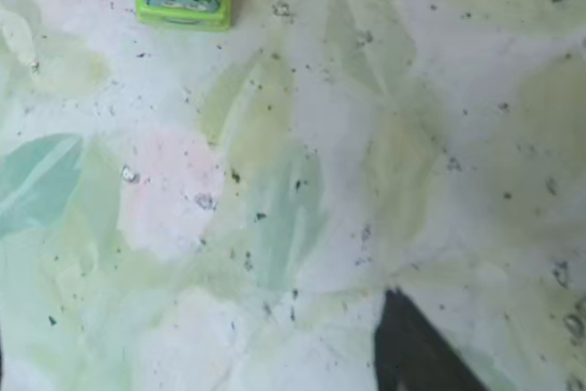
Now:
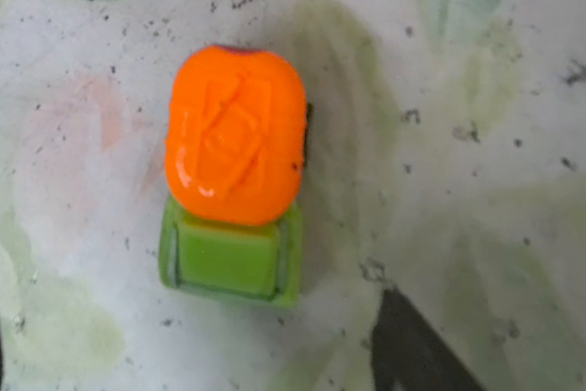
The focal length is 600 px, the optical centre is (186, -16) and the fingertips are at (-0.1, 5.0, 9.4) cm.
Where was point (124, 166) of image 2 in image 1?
out of view
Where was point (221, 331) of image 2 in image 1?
[178, 57]
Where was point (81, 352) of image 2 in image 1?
[80, 80]
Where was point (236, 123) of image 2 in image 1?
out of view
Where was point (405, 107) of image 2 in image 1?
out of view
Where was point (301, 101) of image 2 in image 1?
out of view
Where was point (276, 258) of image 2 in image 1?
out of view
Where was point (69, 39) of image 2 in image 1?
out of view
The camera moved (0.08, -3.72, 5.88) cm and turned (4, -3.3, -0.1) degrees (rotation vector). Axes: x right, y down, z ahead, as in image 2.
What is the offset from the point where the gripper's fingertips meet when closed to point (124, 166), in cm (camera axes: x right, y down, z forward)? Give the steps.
Match in image 1: out of view, so can't triangulate
Depth: about 14.6 cm
Right of the camera: about -1.5 cm
Down from the camera: about 4.1 cm
From the fingertips = (right, down, depth) - fingertips = (-1.5, 4.1, 14.6) - (-0.1, 5.0, 9.4) = (-1.4, -0.9, 5.2) cm
Between the fingers? no
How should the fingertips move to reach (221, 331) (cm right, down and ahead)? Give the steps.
Match in image 1: (178, 57)
Lens distortion: small
Without the rotation = (178, 57) rotated by (-4, 3.3, 0.1) degrees = (213, 100)
Parallax in y = 100 - 331 = -231 px
Pixels from centre = 100 - (-16) = 116 px
Depth = (focal length * move down - pixels from centre * move ahead) / parallax = (600 * (-3.72) - 116 * 5.88) / (-231) = (-2232 - 682.08) / (-231) = -2914.08 / (-231) = 12.6 cm
Right of the camera: about 0.7 cm
Down from the camera: about 6.8 cm
From the fingertips = (right, down, depth) - fingertips = (0.7, 6.8, 12.6) - (-0.1, 5.0, 9.4) = (0.8, 1.8, 3.2) cm
Between the fingers? no
